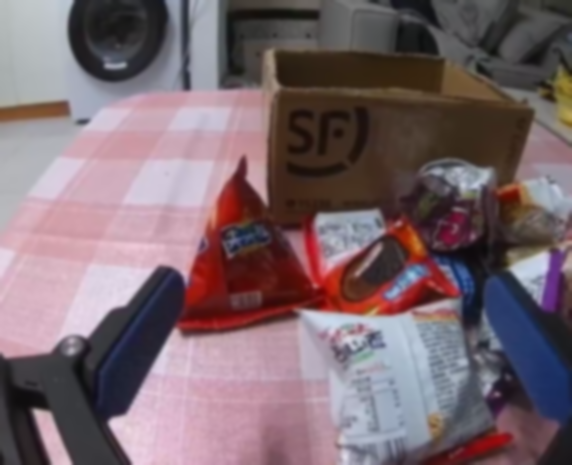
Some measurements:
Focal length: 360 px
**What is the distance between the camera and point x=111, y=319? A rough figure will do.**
About 0.08 m.

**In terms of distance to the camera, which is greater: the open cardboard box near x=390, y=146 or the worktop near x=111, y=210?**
The worktop, I'd say.

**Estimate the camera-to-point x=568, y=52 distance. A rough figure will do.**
About 1.41 m.

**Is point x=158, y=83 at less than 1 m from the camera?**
no

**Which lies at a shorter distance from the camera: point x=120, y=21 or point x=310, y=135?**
Point x=310, y=135 is nearer.

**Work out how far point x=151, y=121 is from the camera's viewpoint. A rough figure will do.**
About 0.52 m.

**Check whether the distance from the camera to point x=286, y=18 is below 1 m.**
no

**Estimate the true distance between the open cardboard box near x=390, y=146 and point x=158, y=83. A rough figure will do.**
Straight line: 1.90 m.

